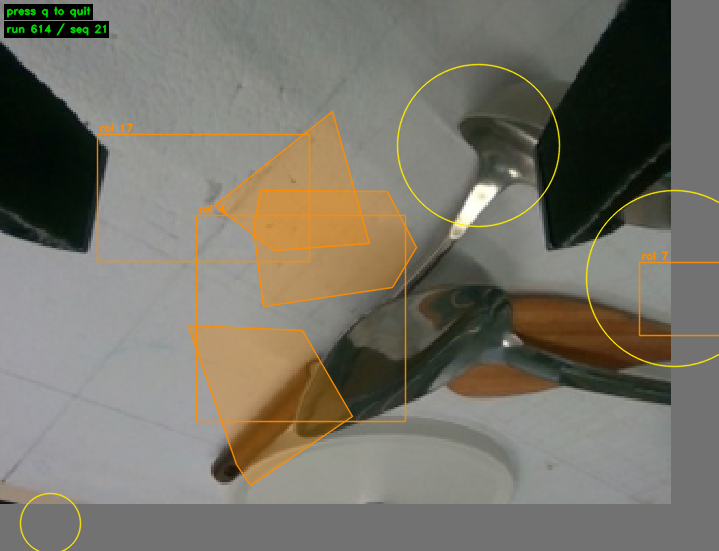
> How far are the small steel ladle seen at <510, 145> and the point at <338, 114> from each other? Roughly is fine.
about 0.06 m
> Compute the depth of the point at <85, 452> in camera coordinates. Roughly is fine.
about 0.30 m
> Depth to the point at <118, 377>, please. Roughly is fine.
about 0.25 m
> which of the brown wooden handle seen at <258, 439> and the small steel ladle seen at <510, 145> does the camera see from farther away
the brown wooden handle
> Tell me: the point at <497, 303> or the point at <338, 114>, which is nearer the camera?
the point at <338, 114>
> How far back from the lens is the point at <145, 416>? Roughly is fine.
about 0.27 m
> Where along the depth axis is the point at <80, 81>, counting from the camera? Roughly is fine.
about 0.15 m
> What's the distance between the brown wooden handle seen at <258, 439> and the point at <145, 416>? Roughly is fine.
about 0.07 m
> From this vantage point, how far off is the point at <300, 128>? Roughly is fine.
about 0.16 m
